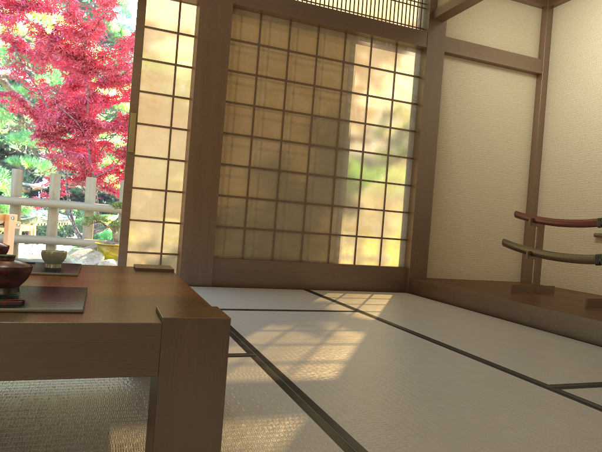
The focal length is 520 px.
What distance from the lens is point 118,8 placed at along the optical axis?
9.76 metres

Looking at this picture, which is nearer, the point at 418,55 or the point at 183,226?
the point at 183,226

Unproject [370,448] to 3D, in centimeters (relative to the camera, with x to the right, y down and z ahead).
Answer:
(17, 55, 130)

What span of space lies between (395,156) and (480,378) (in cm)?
297

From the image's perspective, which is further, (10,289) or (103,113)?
(103,113)

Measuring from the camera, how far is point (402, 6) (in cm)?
471

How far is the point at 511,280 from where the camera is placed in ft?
17.2

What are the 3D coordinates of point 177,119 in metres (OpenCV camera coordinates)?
(-0.99, -0.84, 4.15)

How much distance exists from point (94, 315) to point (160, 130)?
10.9 ft

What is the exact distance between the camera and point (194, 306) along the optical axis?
1116 mm

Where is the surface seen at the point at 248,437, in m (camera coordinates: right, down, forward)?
(-0.13, 0.53, 1.31)

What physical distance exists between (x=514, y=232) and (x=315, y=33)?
2755 millimetres

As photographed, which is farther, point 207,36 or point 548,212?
point 548,212

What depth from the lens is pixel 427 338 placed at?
2.71 meters

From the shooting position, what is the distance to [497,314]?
368cm

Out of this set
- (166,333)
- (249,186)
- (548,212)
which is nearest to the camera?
(166,333)

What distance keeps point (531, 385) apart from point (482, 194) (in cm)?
335

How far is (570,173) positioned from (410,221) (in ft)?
5.24

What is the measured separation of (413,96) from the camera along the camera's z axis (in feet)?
15.7

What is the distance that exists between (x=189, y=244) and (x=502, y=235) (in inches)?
122

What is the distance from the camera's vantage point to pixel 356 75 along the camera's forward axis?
4.57 m

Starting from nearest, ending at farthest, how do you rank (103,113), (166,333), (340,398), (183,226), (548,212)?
(166,333), (340,398), (183,226), (548,212), (103,113)

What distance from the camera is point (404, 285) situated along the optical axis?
476 cm
